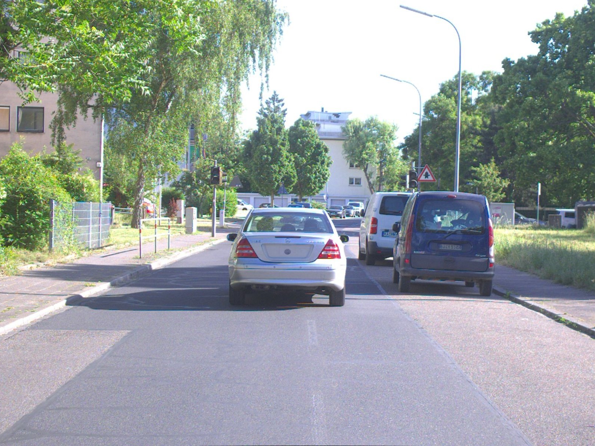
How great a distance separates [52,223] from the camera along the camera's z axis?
28471 mm

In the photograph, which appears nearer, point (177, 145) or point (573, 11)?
point (177, 145)

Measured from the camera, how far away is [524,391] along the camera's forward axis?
1068cm

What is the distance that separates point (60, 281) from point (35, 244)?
278 inches

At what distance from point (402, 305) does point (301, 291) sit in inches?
74.7

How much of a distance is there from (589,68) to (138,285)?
48.7 metres

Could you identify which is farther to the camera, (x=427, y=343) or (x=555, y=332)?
(x=555, y=332)

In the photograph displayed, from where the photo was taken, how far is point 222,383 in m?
10.6

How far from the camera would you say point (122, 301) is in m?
18.7

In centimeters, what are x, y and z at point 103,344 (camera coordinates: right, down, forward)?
(-200, 125, 1320)

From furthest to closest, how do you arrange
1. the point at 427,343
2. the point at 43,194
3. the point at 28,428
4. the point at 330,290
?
the point at 43,194 > the point at 330,290 > the point at 427,343 > the point at 28,428

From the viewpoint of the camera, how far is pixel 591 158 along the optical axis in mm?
64824

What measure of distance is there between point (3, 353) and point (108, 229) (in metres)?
22.3

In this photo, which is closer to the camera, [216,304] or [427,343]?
[427,343]

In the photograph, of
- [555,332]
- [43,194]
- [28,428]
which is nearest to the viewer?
[28,428]

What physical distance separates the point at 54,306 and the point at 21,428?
9121 mm

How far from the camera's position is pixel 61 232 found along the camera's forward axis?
28913 millimetres

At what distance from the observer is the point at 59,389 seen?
10.2 m

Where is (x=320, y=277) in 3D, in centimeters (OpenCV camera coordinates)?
(31, 73, 1714)

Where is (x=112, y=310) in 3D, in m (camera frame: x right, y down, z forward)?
(-2.51, 1.18, 17.31)

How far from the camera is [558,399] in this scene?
33.5ft

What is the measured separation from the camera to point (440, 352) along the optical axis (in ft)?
43.3

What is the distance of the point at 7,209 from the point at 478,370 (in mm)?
13275
